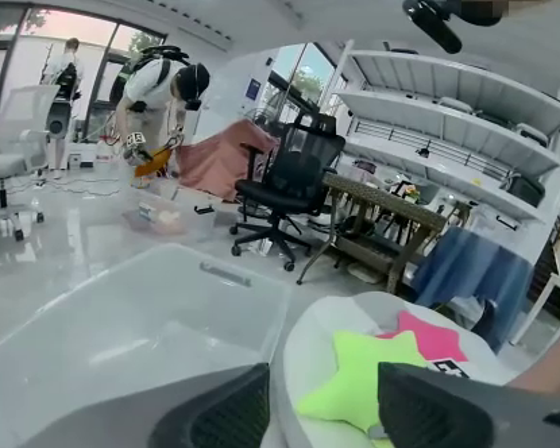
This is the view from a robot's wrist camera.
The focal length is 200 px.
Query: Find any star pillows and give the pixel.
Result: [354, 378]
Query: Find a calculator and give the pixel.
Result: Calculator not visible
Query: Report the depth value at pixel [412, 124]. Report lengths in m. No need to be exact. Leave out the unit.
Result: 1.63
